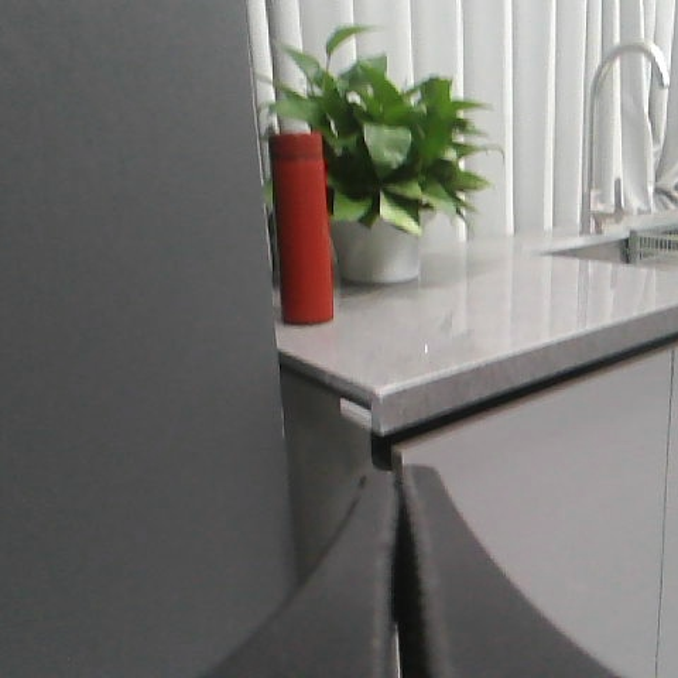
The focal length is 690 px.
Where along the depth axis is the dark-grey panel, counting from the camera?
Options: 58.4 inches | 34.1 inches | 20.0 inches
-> 20.0 inches
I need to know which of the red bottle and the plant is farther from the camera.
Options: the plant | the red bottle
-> the plant
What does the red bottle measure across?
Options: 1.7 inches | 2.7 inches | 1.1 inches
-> 2.7 inches
